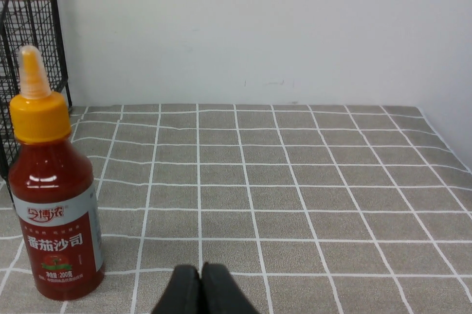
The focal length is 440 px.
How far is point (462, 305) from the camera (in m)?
0.324
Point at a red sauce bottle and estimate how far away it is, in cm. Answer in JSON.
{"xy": [50, 176], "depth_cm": 27.0}
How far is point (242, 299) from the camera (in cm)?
9.4
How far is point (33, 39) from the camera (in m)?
0.476
